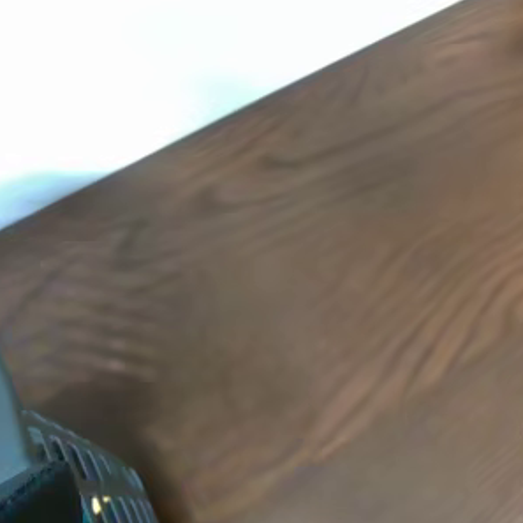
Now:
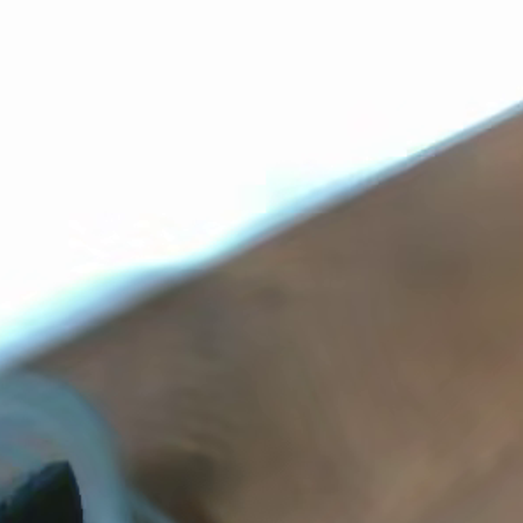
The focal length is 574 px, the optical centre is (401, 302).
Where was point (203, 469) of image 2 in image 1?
[131, 390]
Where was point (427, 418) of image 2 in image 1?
[373, 332]
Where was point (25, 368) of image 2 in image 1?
out of view
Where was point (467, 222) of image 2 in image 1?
[416, 122]
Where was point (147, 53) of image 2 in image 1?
out of view
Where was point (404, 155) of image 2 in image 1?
[346, 44]
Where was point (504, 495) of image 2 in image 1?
[452, 409]
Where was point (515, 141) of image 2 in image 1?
[468, 33]
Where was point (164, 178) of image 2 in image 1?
[62, 58]
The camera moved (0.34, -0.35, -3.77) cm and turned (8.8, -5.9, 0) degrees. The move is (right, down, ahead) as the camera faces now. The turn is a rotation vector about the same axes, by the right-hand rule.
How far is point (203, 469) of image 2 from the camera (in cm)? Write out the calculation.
In image 1: (131, 390)
Lens distortion: small
Without the rotation = (131, 390) rotated by (-8.8, 5.9, 0) degrees = (192, 477)
Parallax in x = 192 - 203 = -11 px
Pixels from centre = 192 - 401 = -209 px
Depth = (focal length * move right - pixels from centre * move ahead) / parallax = (574 * 0.34 - (-209) * (-3.77)) / (-11) = (195.16 - 787.93) / (-11) = -592.77 / (-11) = 53.9 cm
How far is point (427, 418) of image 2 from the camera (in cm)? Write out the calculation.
In image 1: (373, 332)
Lens distortion: small
Without the rotation = (373, 332) rotated by (-8.8, 5.9, 0) degrees = (432, 422)
Parallax in x = 432 - 427 = 5 px, too small to triangulate
Depth by eye: about 56.0 cm
